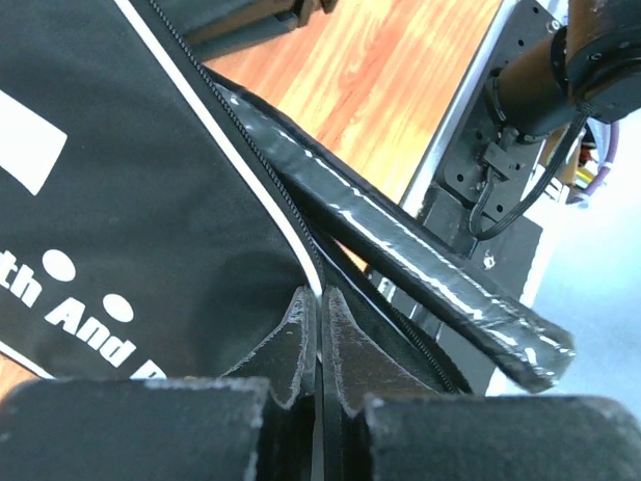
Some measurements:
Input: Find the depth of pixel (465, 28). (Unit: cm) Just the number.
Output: 35.8
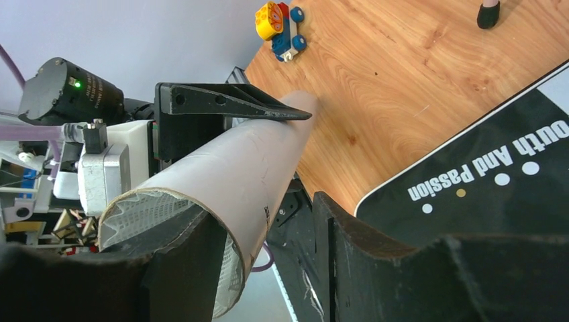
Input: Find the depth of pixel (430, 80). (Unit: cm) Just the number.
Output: 36.4
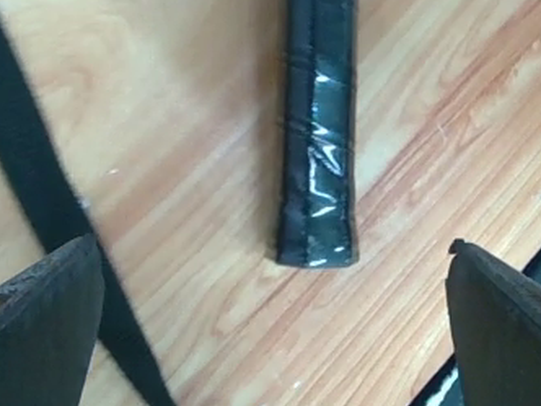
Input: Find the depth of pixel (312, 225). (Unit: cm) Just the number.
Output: 22.4
